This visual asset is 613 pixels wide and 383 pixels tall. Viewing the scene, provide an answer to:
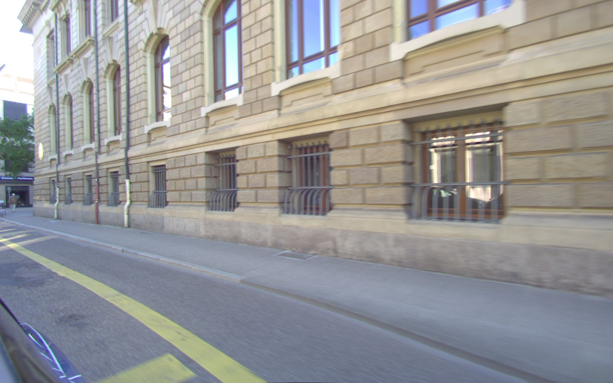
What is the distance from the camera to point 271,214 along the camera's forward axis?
26.1ft

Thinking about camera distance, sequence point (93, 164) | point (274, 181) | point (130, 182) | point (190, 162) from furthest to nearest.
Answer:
point (93, 164) → point (130, 182) → point (190, 162) → point (274, 181)

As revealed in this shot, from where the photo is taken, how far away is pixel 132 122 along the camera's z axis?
13.6 meters

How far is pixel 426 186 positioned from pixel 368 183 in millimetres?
1057

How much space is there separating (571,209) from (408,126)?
2.72 metres

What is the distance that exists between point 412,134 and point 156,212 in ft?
32.3

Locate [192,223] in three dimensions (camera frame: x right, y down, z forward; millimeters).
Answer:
(-3573, 1059, 10363)

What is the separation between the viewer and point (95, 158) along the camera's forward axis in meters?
15.9

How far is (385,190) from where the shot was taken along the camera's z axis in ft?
19.9

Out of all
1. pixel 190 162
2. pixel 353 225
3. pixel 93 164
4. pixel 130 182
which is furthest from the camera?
pixel 93 164

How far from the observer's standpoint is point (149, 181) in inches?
501

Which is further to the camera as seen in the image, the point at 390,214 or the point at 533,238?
the point at 390,214

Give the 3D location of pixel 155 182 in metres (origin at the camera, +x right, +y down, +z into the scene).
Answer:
(-5.87, -0.30, 12.83)

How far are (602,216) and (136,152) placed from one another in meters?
14.0

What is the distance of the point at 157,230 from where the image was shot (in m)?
11.8

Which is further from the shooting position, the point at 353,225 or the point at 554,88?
the point at 353,225

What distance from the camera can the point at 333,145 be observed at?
7682 mm

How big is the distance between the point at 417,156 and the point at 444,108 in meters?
1.10

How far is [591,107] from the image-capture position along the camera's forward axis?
4.16 meters

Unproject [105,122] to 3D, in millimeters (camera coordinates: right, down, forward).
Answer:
(-9676, -3275, 15701)

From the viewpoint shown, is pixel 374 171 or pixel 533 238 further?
pixel 374 171

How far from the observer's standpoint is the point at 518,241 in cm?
462

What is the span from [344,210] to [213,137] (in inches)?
194
